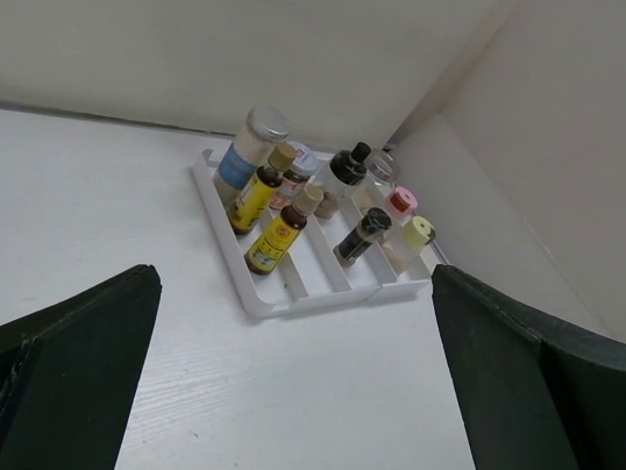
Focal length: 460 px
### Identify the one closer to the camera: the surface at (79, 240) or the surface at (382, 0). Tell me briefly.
The surface at (79, 240).

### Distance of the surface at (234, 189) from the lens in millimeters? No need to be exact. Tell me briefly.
Estimated at 633 millimetres.

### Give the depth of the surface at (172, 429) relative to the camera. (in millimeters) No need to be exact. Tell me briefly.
Estimated at 439 millimetres.

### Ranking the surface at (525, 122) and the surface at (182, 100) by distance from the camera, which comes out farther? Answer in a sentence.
The surface at (525, 122) is the more distant one.

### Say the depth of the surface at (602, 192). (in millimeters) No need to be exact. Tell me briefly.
Roughly 766 millimetres.

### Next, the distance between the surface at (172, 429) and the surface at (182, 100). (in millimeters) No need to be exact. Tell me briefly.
477 millimetres or so.

